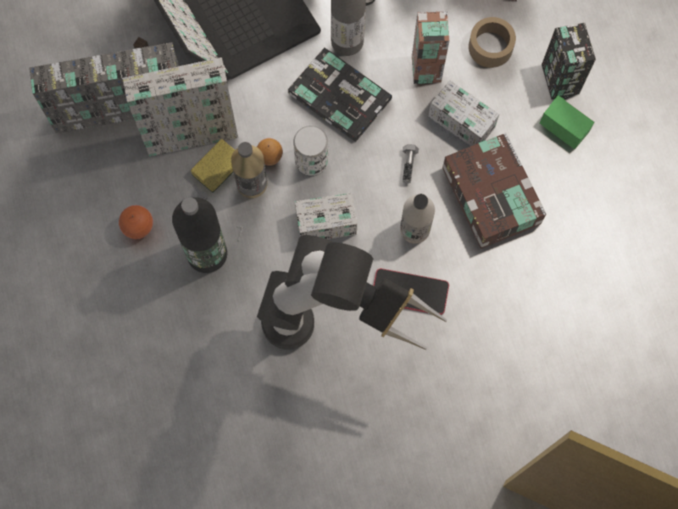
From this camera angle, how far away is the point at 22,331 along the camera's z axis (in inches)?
95.36

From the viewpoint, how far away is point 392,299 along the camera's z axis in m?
2.116

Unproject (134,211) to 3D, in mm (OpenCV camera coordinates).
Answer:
(-433, -91, 2432)

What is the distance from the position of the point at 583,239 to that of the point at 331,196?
55.3 cm

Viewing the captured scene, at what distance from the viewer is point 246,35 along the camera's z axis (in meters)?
2.614

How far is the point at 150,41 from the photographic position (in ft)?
8.605

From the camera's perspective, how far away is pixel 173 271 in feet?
8.077

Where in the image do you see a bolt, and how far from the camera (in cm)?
[408,161], 251.0 cm

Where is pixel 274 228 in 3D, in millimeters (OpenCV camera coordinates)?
(-140, -56, 2491)

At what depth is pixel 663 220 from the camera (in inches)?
98.36

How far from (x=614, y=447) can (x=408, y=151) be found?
0.762 metres

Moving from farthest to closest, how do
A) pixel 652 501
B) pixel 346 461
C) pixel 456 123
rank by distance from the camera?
1. pixel 456 123
2. pixel 346 461
3. pixel 652 501

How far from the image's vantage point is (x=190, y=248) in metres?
2.304

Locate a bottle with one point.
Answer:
(200, 234)

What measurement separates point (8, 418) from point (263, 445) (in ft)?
1.736

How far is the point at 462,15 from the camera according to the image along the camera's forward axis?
104.09 inches

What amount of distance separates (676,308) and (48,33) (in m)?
1.524

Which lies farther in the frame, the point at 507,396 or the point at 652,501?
the point at 507,396

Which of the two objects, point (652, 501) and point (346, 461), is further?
point (346, 461)
